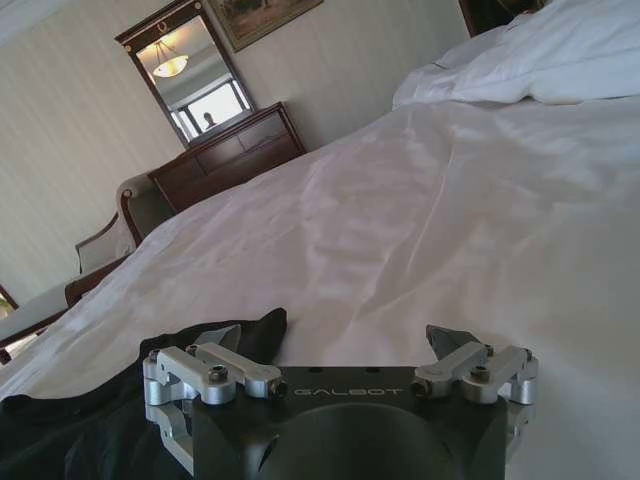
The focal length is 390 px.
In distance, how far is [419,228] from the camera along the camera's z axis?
1.334 ft

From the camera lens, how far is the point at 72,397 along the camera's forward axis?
1.366ft

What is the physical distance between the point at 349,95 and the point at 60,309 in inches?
113.75

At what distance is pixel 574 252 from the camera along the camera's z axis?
0.825ft

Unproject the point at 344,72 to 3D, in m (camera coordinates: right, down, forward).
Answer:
(0.236, -1.398, 3.191)

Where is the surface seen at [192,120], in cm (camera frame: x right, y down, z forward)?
(-103.4, -103.3, 327.9)

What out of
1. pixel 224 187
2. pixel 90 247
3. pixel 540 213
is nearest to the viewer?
pixel 540 213

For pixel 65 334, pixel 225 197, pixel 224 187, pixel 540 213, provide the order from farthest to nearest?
pixel 224 187 → pixel 225 197 → pixel 65 334 → pixel 540 213

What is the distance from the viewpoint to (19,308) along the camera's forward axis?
3552 millimetres

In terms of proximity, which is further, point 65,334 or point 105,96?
point 105,96

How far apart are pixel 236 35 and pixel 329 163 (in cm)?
272.4

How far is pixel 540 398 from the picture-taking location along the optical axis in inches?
6.75

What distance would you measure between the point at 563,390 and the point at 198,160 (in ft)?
9.979

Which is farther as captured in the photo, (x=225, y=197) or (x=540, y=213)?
(x=225, y=197)

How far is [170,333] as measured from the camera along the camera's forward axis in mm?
450

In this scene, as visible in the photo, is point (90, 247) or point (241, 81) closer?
point (241, 81)

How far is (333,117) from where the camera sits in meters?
3.309

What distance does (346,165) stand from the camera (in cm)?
75.2

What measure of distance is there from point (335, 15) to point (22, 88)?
264.2 centimetres

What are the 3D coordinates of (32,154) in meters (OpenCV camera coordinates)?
(-2.481, -0.780, 3.401)

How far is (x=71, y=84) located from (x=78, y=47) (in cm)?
29.9

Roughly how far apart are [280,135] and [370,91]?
91.4 cm

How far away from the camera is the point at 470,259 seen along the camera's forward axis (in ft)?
1.016
